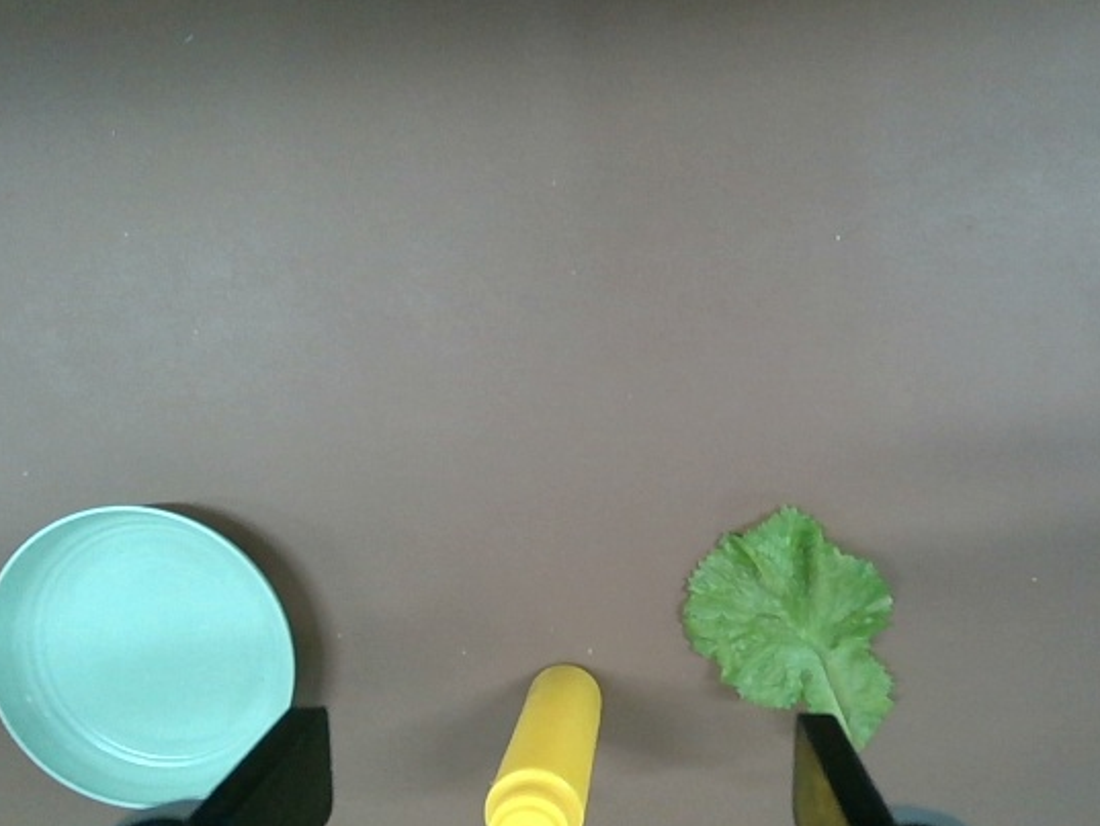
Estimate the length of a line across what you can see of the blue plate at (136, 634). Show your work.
Actual span ≈ 19.2 cm
Edges: (33, 757), (231, 546)
Apparent span = √((231 − 33)² + (757 − 546)²) = 289 px
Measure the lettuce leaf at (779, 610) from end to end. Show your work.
Actual span ≈ 14.7 cm
Edges: (709, 554), (892, 699)
Apparent span = √((892 − 709)² + (699 − 554)²) = 233 px
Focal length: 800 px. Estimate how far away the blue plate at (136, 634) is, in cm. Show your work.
Depth = focal length × actual span ÷ apparent span = 800 × 19.2 ÷ 289 = 53.1 cm
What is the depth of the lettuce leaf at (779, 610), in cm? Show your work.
Depth = focal length × actual span ÷ apparent span = 800 × 14.7 ÷ 233 = 50.5 cm
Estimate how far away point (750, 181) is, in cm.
46.9
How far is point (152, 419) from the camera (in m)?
0.500
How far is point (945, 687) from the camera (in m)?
0.501
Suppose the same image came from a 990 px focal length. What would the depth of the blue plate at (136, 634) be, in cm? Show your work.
Depth = focal length × actual span ÷ apparent span = 990 × 19.2 ÷ 289 = 65.8 cm
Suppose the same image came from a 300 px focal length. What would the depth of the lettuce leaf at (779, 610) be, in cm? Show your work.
Depth = focal length × actual span ÷ apparent span = 300 × 14.7 ÷ 233 = 18.9 cm
